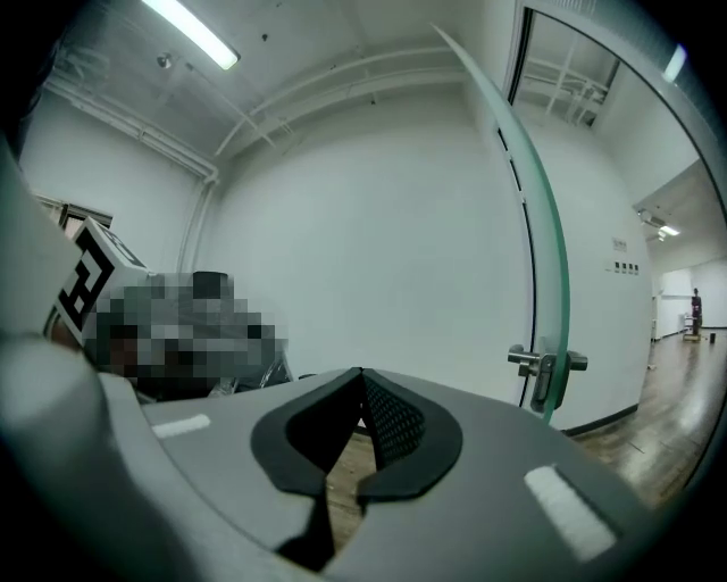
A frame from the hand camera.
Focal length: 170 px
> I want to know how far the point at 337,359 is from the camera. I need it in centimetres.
It's about 119.0 centimetres away.
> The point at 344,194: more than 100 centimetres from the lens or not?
Yes.
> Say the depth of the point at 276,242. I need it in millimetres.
Depth: 1528 millimetres.
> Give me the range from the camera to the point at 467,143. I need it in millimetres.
It's 1010 millimetres away.
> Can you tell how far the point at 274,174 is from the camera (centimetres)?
170.9 centimetres.
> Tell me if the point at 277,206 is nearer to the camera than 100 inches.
Yes.
